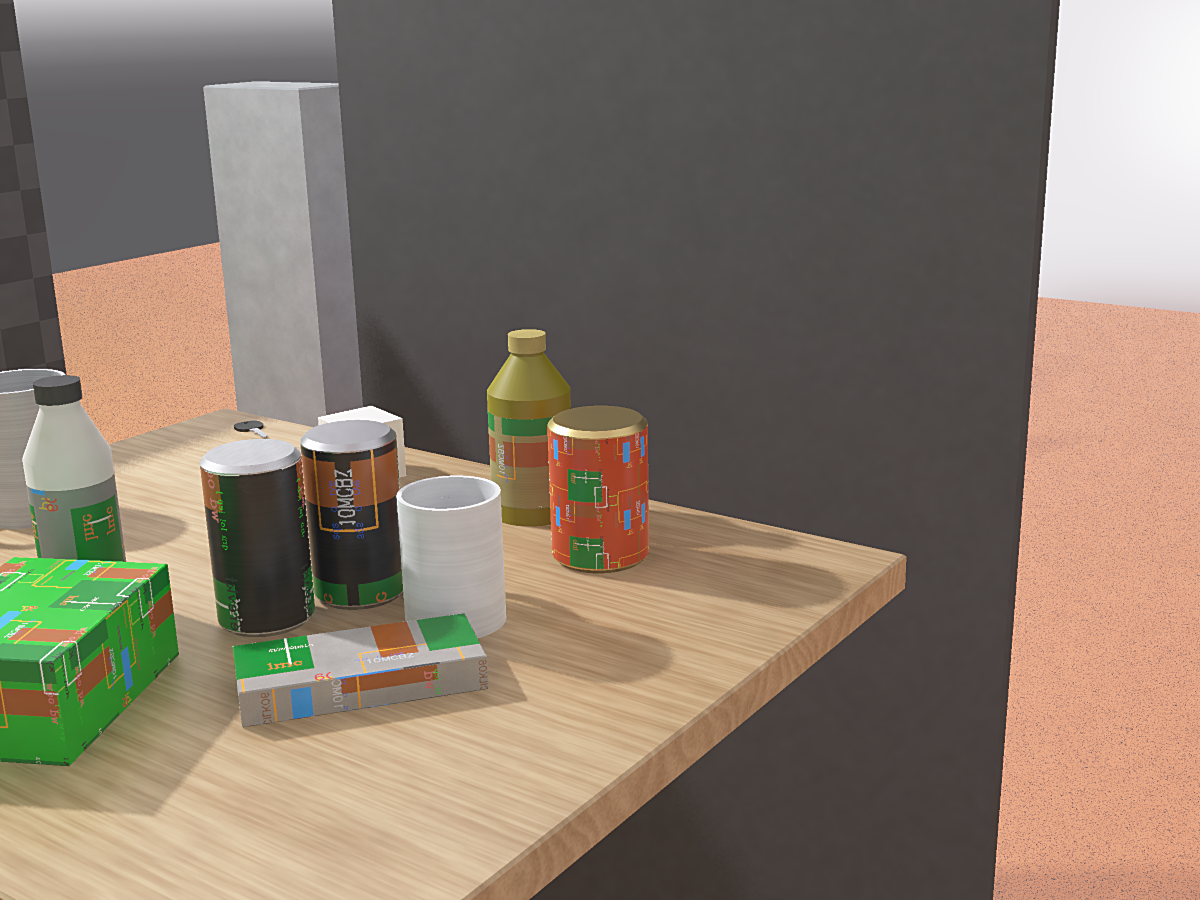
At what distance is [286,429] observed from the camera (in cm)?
141.5

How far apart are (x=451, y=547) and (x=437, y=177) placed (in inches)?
27.51

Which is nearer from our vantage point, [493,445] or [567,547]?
[567,547]

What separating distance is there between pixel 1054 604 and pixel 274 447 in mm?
2033

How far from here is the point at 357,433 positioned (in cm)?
98.1

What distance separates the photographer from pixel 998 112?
1.154 metres

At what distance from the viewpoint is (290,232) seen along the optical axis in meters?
3.134

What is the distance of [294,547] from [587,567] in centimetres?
21.8

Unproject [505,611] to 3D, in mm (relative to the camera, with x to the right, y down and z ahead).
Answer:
(-65, 111, 972)

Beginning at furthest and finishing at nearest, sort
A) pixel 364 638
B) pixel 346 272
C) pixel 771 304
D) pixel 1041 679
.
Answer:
1. pixel 346 272
2. pixel 1041 679
3. pixel 771 304
4. pixel 364 638

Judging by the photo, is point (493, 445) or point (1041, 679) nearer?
point (493, 445)

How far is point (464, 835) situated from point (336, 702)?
160mm

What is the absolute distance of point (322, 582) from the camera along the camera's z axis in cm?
99.3

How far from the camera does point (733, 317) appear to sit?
1351 millimetres

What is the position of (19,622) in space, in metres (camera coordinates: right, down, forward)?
(-0.340, 0.101, 0.829)

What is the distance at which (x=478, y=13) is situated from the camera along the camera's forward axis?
1430 millimetres

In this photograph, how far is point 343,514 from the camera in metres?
0.969

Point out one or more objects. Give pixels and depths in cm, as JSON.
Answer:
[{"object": "can", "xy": [258, 536], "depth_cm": 93.1}, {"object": "box", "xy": [358, 669], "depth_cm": 85.6}]
